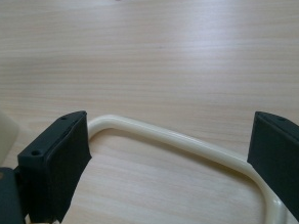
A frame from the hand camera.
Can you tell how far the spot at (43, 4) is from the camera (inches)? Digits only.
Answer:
16
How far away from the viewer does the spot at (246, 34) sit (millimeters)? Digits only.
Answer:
232
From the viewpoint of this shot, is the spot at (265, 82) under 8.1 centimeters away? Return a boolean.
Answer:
False
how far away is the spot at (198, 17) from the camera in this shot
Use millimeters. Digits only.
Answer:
270
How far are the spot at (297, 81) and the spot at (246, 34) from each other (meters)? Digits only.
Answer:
0.08
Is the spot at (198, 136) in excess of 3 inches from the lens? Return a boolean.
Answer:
True
